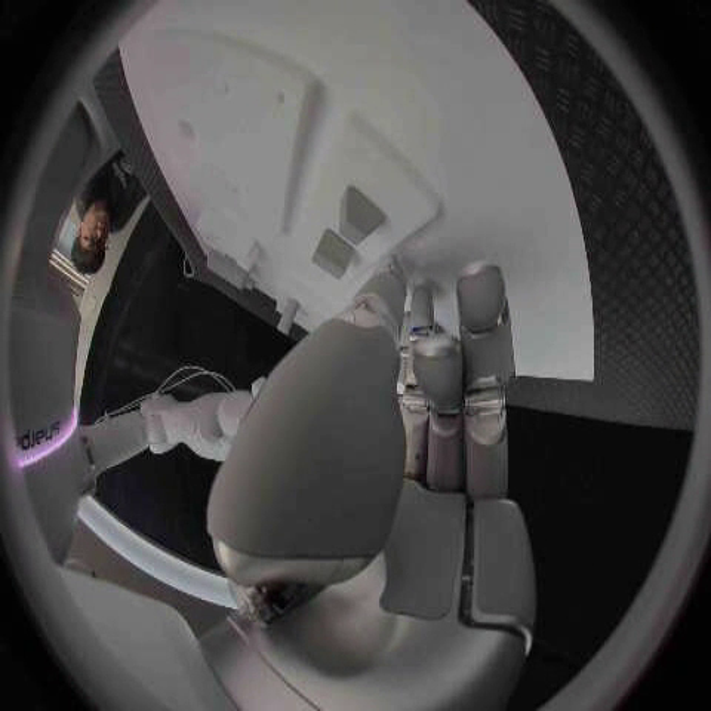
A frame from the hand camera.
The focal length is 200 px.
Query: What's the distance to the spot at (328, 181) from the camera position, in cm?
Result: approximately 8.8 centimetres
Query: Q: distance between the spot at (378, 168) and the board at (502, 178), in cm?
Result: approximately 5.1 centimetres
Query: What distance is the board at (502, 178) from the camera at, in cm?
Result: approximately 5.2 centimetres
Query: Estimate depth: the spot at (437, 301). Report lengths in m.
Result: approximately 0.139 metres
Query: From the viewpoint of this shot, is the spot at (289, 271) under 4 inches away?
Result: no
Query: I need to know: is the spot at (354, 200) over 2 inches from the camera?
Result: yes
